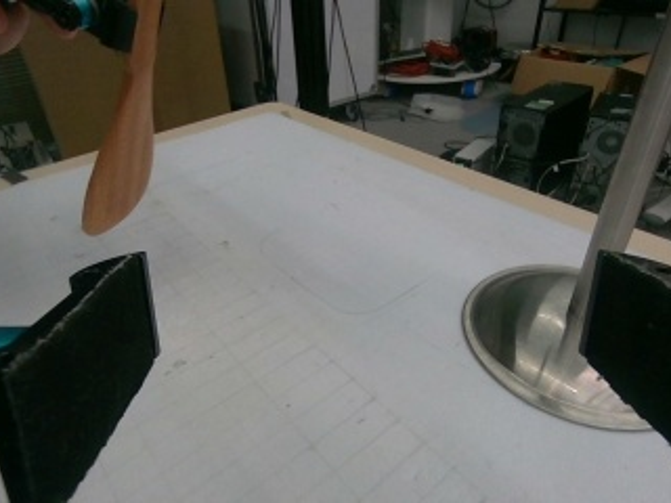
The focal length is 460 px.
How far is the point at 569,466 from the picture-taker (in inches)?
9.22

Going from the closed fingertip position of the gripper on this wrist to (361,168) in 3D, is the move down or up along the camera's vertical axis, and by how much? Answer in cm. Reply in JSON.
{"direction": "up", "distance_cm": 10.5}

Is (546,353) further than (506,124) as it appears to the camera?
No

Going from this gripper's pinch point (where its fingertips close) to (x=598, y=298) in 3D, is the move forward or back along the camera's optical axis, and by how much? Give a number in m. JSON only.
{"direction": "back", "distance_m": 0.029}

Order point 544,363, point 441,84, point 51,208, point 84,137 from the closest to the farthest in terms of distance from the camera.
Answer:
point 544,363 < point 51,208 < point 84,137 < point 441,84

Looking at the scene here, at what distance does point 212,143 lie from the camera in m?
0.639

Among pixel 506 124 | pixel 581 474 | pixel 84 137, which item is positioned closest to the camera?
pixel 581 474

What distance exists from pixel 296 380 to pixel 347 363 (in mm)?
34

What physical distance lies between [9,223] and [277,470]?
42.2 cm

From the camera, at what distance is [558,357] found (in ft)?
0.942

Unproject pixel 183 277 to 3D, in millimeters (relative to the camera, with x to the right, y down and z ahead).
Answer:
(-128, 22, 377)

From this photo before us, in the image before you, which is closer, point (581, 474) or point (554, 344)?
point (581, 474)

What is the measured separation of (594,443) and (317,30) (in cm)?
142.1

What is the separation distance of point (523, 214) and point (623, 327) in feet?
1.264

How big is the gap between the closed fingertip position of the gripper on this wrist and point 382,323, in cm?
21.9

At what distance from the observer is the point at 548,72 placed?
96.86 inches

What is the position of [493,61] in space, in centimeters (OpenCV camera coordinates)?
(106.3, -128.0, 310.0)

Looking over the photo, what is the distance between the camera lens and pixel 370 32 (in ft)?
8.486

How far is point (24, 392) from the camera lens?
0.053 metres

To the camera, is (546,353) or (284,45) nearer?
(546,353)

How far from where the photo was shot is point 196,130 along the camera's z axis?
689mm

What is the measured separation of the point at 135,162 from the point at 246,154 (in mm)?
311

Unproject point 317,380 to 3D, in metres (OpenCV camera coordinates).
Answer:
(-0.011, 0.080, 0.284)

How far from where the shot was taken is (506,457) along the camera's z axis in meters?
0.239

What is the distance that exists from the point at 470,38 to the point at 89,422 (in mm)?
3580

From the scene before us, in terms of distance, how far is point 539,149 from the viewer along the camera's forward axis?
163.5 cm

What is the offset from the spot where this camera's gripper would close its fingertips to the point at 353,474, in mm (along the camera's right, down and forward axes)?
(4, 108, 120)
